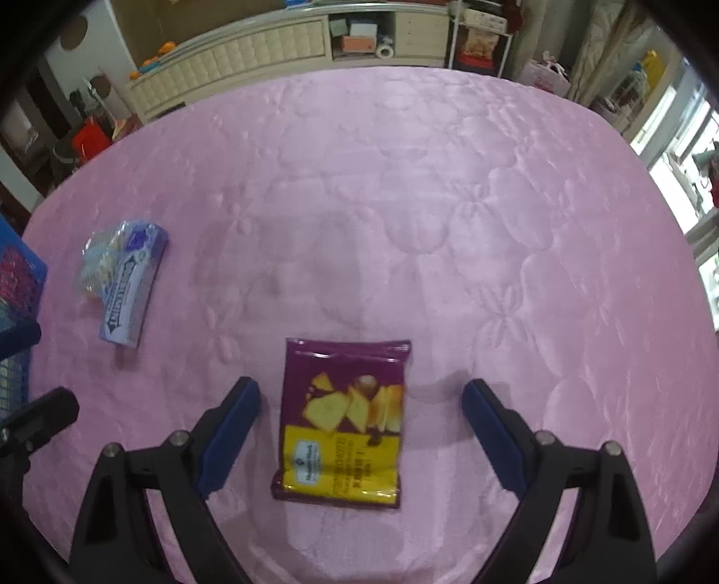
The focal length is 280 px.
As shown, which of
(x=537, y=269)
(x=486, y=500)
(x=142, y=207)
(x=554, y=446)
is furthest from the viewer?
(x=142, y=207)

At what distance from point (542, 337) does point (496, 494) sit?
9.2cm

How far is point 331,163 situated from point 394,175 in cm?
4.7

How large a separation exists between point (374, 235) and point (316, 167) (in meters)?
0.07

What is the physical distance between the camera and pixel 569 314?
13.7 centimetres

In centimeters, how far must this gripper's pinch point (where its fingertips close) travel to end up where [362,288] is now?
4.8

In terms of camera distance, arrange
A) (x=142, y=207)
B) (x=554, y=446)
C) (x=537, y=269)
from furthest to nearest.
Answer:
(x=142, y=207) → (x=537, y=269) → (x=554, y=446)

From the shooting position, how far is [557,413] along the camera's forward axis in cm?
11.8

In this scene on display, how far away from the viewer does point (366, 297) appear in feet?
0.48

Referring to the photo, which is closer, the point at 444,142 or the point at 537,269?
the point at 537,269

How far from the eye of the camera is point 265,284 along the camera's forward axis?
0.15m

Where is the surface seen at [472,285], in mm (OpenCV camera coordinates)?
(62, -11, 145)

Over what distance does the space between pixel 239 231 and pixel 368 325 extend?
0.342 ft

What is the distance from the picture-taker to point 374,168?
17.7cm

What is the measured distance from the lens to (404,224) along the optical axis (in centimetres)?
16.0

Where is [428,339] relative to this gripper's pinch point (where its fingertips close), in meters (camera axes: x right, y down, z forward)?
(0.033, -0.018, 0.007)

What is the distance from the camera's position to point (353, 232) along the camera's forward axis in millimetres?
159

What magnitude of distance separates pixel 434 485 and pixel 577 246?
18.4 cm

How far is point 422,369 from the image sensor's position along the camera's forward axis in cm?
13.1

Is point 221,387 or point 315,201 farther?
point 315,201

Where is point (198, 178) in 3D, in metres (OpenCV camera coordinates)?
(-0.139, -0.107, 0.187)

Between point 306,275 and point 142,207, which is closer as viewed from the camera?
point 306,275

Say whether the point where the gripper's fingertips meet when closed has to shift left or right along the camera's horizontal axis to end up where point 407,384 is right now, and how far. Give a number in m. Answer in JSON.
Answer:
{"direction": "right", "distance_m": 0.021}

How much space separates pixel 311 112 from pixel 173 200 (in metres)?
0.15

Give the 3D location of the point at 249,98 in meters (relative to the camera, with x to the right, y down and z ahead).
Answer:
(-0.130, -0.239, 0.233)

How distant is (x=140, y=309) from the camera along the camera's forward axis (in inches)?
5.22

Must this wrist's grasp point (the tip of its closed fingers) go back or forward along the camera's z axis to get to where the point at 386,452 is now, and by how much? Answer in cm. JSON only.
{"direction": "back", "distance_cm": 1.9}
